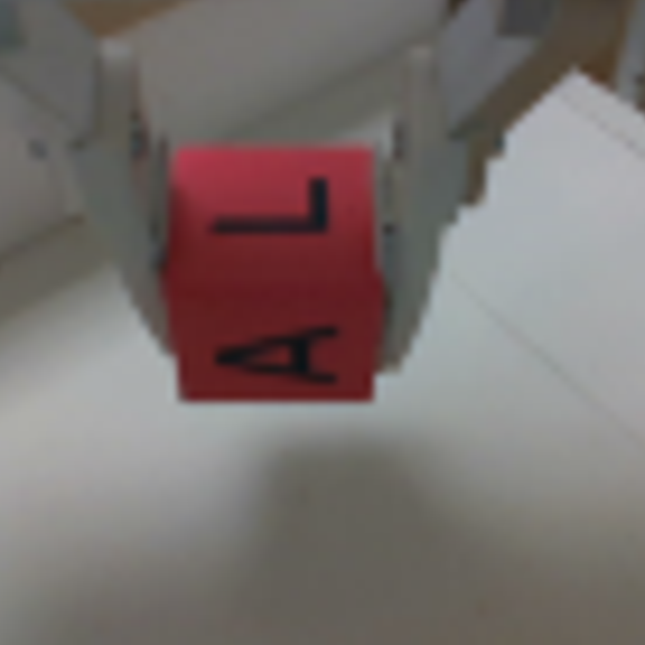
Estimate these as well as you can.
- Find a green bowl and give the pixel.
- No green bowl in view.
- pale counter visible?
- Yes.
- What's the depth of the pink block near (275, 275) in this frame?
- Approximately 17.0 cm.
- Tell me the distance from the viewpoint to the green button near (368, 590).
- Not in frame.
